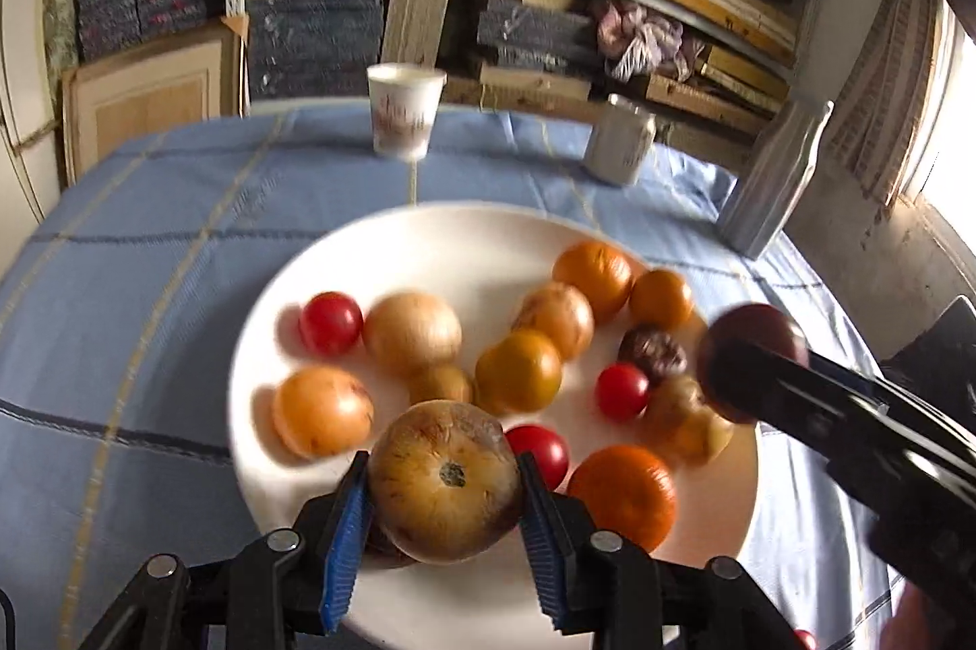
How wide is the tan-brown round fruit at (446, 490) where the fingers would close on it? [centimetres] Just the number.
3.8
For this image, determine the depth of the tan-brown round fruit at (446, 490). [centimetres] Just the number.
9.7
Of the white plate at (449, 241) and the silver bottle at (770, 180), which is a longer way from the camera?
silver bottle
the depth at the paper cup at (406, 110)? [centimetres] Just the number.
31.3
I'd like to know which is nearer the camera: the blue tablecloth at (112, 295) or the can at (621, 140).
blue tablecloth
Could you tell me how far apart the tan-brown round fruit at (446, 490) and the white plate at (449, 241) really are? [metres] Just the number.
0.183
